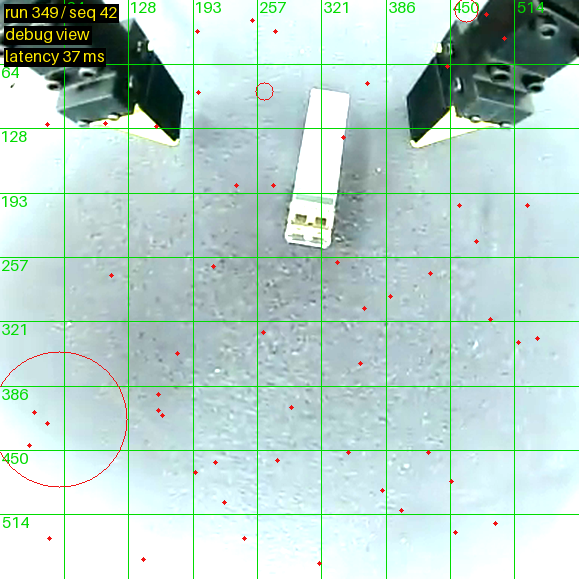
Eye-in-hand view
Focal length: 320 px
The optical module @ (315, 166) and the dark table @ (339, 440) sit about 9.6 cm from each other.
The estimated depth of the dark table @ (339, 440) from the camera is 10.0 cm.
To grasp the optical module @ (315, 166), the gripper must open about 1.3 cm.
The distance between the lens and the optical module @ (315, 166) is 9.9 cm.
